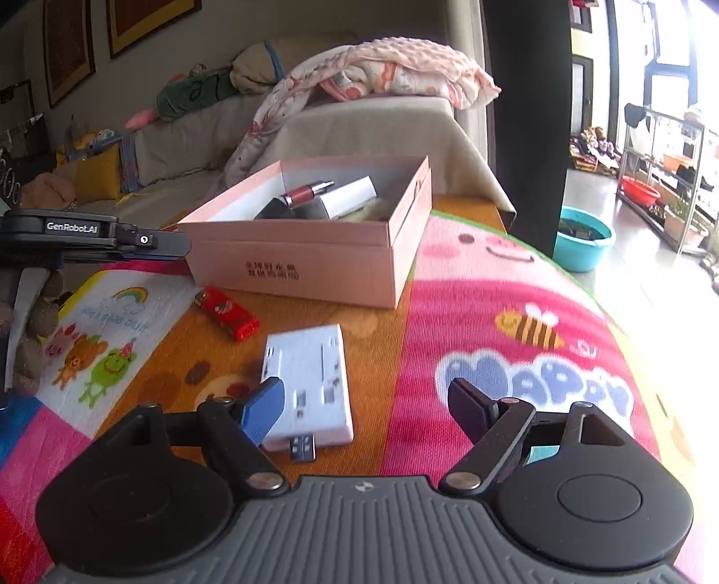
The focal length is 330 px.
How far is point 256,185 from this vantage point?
363 millimetres

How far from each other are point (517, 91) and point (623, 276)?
948 mm

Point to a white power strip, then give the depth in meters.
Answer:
(310, 386), 0.172 meters

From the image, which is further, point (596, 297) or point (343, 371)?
point (596, 297)

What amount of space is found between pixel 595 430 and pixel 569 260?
1301mm

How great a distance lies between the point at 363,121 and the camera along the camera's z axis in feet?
1.359

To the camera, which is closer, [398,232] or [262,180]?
[398,232]

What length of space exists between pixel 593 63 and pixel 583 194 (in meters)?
1.763

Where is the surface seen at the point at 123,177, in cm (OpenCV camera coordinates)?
(-112.6, -58.8, 119.3)

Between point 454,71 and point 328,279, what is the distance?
1.376ft

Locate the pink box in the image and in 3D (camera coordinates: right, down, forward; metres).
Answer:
(306, 265), at (-0.042, -0.028, 0.242)

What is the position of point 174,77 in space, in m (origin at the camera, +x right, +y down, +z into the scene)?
(-0.874, -1.040, 1.103)

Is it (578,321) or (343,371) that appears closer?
(343,371)

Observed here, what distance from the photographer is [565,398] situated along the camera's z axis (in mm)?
163

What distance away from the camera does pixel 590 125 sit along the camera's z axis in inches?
95.78

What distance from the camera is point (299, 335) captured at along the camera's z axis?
0.205m

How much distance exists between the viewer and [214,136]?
3.485ft

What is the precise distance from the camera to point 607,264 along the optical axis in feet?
3.937

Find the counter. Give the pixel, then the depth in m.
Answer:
(472, 314), 0.228 m

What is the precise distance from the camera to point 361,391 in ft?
0.616
